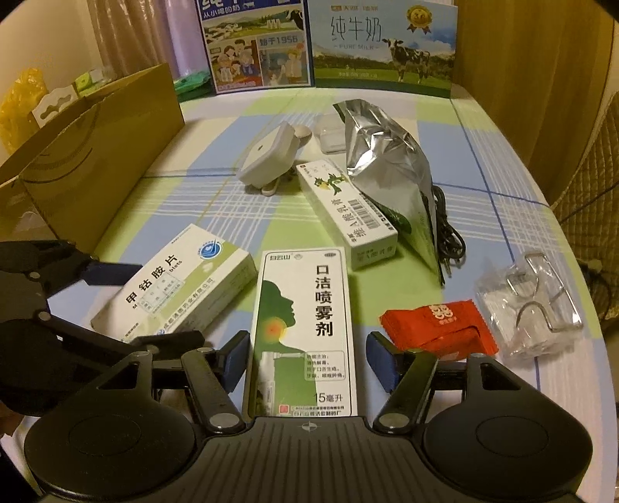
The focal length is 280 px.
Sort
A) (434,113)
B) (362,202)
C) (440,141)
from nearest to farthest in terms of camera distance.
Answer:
1. (362,202)
2. (440,141)
3. (434,113)

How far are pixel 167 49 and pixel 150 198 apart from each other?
1.49 m

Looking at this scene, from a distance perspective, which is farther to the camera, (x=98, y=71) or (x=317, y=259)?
(x=98, y=71)

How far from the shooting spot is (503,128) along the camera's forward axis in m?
0.57

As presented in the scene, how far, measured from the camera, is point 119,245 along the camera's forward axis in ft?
0.84

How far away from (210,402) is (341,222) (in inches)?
6.67

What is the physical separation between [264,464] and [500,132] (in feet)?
1.69

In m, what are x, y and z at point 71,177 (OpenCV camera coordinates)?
(-0.241, -0.091, 0.209)

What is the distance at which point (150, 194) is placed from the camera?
312 mm

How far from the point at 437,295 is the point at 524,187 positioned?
0.22 m

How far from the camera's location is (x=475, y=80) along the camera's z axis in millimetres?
495

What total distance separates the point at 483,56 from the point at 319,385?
2.435 ft

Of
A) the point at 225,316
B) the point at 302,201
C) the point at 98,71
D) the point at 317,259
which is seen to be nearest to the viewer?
the point at 317,259

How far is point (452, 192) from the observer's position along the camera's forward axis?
267 mm

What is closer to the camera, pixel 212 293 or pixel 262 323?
pixel 262 323

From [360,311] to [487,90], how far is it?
2.241 feet

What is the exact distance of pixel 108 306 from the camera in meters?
0.18

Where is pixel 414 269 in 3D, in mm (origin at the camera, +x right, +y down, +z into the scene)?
(81, 1, 211)

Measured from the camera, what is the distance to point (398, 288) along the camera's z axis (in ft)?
0.66

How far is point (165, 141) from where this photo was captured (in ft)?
1.28

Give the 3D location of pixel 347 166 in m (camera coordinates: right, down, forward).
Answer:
(0.035, -0.092, 0.251)

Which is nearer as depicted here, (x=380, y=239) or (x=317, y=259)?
(x=317, y=259)
